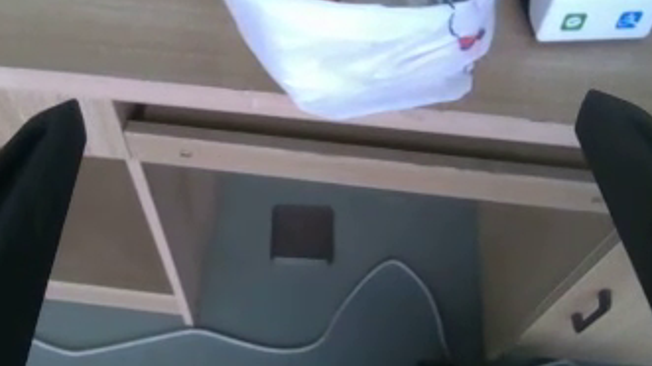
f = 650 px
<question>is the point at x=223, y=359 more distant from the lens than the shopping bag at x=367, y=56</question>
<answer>Yes.</answer>
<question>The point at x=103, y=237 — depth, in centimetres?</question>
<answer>Roughly 98.6cm.</answer>
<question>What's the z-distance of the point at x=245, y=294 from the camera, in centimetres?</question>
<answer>Roughly 108.7cm.</answer>
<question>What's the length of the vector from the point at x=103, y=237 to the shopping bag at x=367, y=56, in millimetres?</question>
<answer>Roughly 712mm.</answer>
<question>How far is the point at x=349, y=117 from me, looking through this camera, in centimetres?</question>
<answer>Roughly 45.0cm.</answer>
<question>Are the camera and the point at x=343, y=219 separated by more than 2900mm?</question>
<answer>No.</answer>
